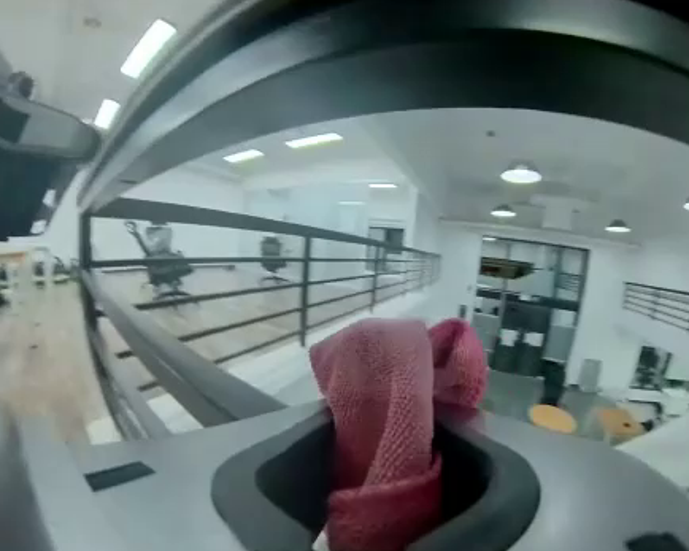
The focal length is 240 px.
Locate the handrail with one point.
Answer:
[305, 286]

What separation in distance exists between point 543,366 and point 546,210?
17.415 feet

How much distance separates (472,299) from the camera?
714.8 centimetres

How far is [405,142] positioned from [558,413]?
611.8 cm

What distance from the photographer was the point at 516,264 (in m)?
6.636

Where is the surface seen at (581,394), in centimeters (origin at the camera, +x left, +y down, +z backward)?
(-737.8, 379.8, -487.0)

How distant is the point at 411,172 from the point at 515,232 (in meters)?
4.964

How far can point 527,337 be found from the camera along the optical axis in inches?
253.73

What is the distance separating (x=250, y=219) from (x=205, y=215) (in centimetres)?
27.4

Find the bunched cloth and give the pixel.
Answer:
(384, 415)

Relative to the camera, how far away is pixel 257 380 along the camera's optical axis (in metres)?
1.374

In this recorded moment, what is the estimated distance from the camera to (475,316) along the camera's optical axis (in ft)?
24.203

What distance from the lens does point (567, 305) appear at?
18.826 ft

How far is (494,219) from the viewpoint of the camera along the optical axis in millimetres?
6479

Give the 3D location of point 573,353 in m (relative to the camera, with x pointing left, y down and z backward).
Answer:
(-7.304, 2.508, -5.416)

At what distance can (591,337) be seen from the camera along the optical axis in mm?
5094
